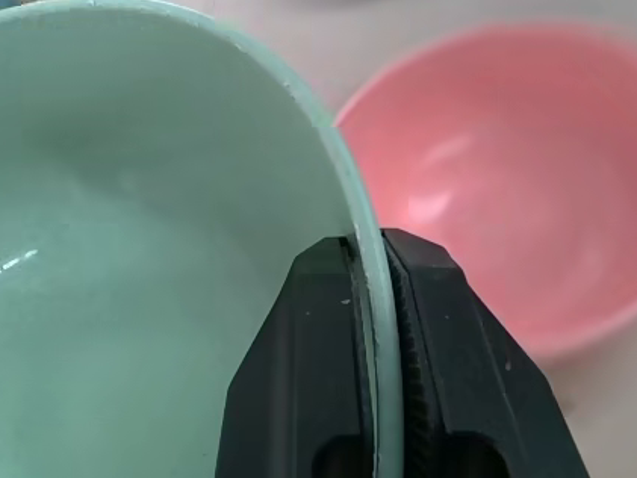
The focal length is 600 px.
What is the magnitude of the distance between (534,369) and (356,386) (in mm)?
20

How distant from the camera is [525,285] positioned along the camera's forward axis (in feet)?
0.749

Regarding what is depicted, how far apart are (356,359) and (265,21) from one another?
35.4 centimetres

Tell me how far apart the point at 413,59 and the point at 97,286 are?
16.7cm

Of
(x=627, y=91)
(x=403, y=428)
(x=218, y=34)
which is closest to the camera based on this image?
(x=403, y=428)

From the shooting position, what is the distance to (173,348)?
0.126 meters

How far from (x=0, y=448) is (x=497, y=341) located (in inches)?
4.55

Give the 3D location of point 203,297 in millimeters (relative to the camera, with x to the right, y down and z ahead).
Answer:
(-24, 12, 126)

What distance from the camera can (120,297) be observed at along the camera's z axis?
0.132 metres

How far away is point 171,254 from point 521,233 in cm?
15.6

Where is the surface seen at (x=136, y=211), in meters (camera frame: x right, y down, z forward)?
(-0.040, -0.006, 0.132)

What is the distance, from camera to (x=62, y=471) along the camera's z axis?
12.8cm

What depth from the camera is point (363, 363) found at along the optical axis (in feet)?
0.213

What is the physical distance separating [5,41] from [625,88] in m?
0.209

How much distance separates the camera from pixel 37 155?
13.1 centimetres

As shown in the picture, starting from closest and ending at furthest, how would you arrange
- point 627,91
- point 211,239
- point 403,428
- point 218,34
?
point 403,428 < point 218,34 < point 211,239 < point 627,91

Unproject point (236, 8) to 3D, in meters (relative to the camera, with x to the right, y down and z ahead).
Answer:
(-0.057, -0.160, 0.404)

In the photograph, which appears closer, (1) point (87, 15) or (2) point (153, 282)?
(1) point (87, 15)

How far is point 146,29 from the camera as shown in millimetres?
99

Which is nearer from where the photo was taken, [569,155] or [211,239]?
[211,239]

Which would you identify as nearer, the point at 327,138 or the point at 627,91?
the point at 327,138

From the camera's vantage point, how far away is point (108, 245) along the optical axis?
0.134 meters

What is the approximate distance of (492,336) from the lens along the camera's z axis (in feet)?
0.222
